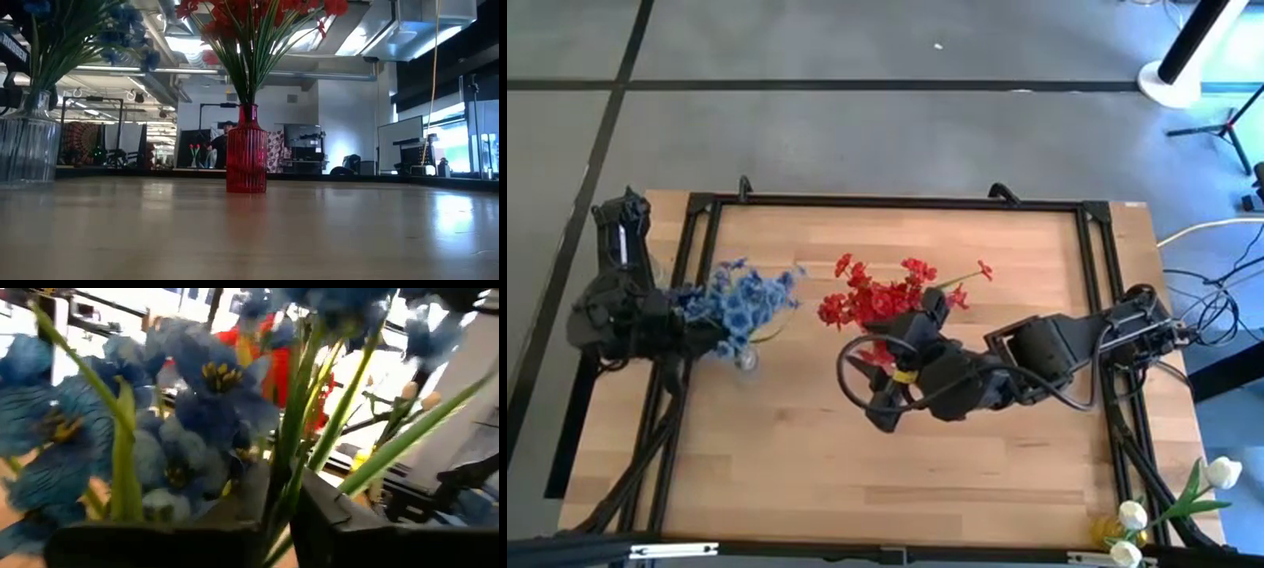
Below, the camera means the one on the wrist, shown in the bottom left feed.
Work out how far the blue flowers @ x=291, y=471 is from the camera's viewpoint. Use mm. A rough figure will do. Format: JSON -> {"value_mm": 92}
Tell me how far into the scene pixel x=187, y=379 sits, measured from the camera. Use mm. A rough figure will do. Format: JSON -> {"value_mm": 95}
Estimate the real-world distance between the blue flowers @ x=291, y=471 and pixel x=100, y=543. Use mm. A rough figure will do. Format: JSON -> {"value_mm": 66}
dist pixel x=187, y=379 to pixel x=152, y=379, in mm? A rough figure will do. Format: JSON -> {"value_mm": 13}
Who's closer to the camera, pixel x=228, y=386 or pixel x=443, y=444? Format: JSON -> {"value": "pixel x=228, y=386"}
